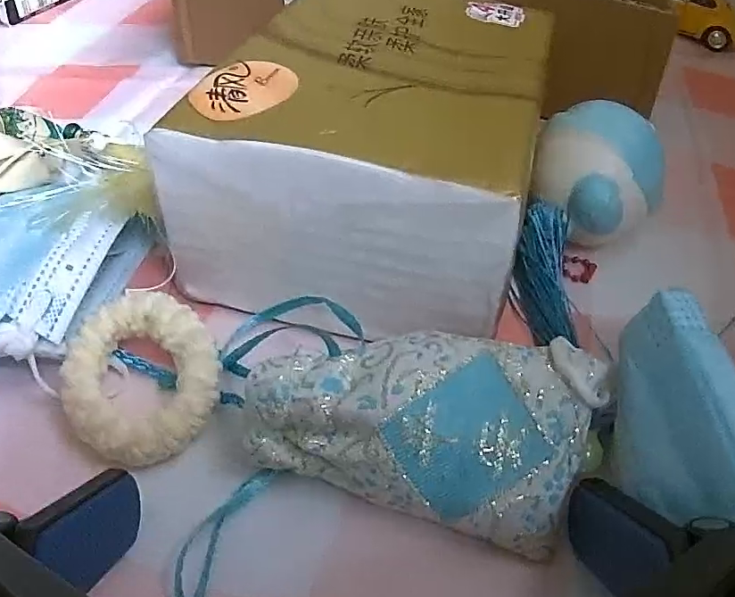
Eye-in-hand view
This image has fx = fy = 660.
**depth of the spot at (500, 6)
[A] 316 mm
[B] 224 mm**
[B]

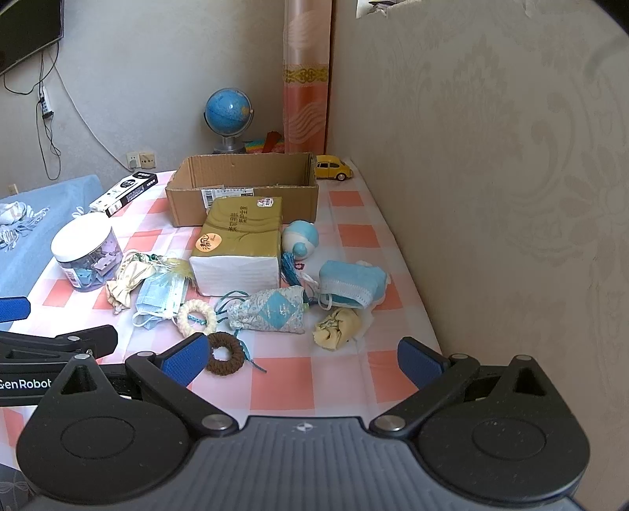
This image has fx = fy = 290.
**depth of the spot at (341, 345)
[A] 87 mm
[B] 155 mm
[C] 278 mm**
[C]

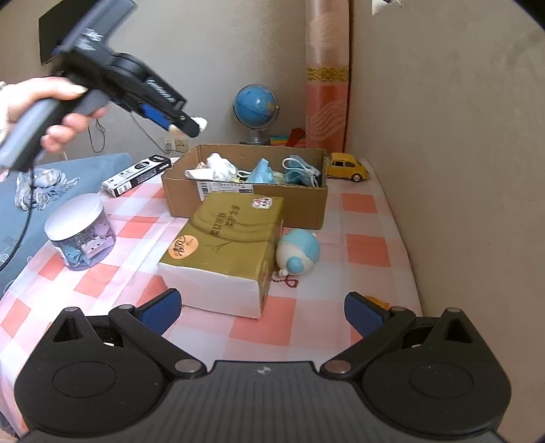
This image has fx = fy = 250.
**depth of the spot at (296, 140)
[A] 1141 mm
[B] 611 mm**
[A]

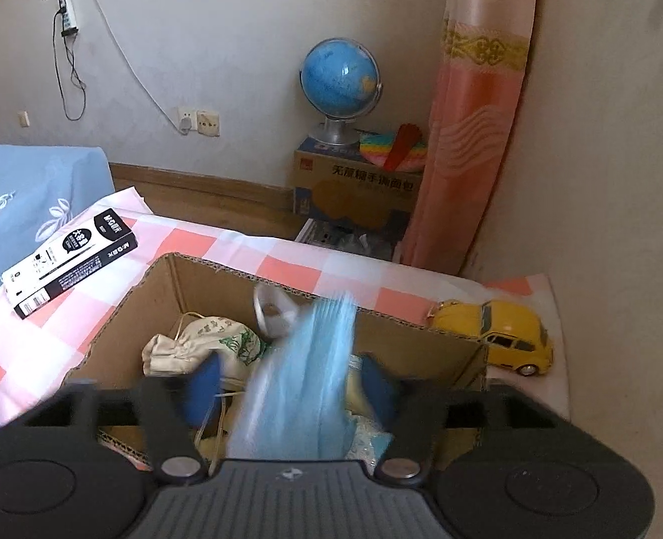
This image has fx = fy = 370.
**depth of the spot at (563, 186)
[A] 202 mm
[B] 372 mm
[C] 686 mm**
[B]

